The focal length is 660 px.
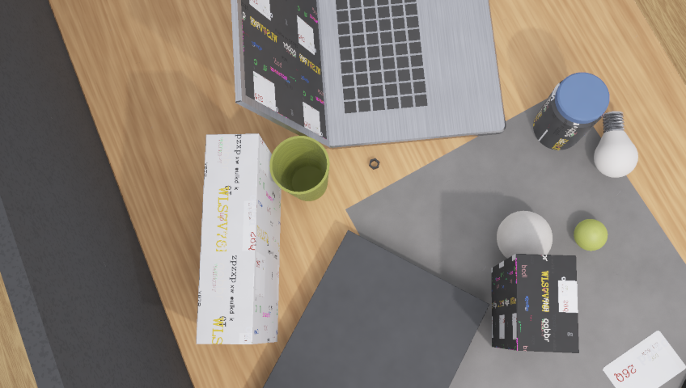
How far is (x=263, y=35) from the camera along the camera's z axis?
0.75 meters

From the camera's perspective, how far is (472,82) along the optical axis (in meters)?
0.88

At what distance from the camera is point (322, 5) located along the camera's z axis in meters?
0.92

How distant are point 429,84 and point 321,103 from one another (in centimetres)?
14.7

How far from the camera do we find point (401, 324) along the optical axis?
80.4 centimetres

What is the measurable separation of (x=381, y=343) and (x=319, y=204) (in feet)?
0.65

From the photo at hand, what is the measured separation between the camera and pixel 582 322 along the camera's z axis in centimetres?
82.4

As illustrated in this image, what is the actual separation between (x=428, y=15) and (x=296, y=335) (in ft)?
1.52

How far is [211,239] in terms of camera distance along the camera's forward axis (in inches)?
27.79

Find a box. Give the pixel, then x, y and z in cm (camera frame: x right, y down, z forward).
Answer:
[239,243], at (-11.1, 5.3, 70.3)

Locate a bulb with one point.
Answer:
(615, 148)

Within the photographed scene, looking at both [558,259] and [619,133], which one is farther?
[619,133]

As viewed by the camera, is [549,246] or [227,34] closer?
[549,246]

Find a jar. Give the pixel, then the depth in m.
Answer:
(571,111), 0.753 m

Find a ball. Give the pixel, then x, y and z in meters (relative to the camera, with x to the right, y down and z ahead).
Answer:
[590,234], at (0.303, 0.050, 0.807)

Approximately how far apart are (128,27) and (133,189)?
23.9 cm

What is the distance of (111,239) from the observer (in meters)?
0.79

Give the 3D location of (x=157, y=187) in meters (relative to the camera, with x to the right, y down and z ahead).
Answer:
(-0.252, -0.008, 0.895)

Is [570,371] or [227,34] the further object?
[227,34]

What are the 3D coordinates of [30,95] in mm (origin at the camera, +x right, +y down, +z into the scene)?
(-348, -109, 735)

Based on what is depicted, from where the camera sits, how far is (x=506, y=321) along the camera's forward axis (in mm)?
727
